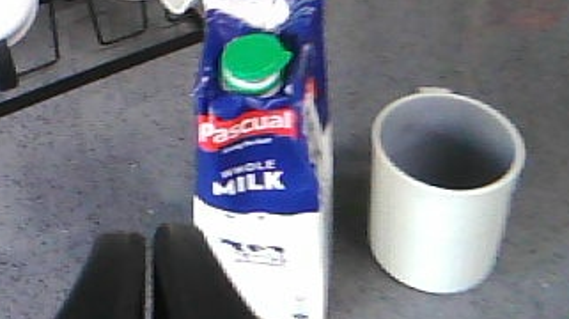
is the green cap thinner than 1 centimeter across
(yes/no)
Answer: no
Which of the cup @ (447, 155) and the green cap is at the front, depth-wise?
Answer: the green cap
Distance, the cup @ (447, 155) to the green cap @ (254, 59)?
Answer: 18.8 centimeters
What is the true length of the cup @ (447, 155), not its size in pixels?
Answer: 12.0 centimeters
